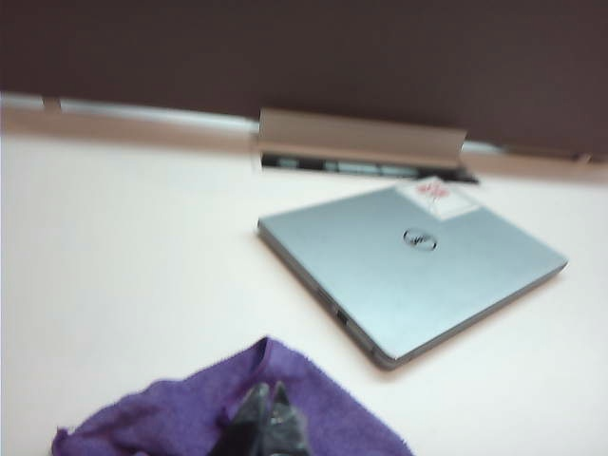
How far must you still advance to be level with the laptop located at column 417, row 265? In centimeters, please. About 33.5cm.
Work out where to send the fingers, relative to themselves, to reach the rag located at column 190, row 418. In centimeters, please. Left: 7.4cm, down: 17.5cm and forward: 12.9cm.
